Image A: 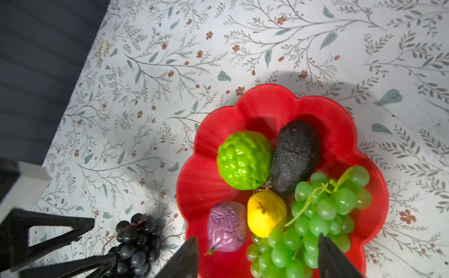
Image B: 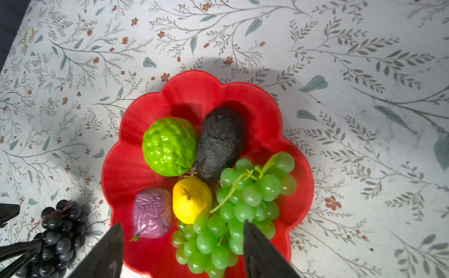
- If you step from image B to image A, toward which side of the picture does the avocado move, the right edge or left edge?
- right edge
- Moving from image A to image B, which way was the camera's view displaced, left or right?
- right
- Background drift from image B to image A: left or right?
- right
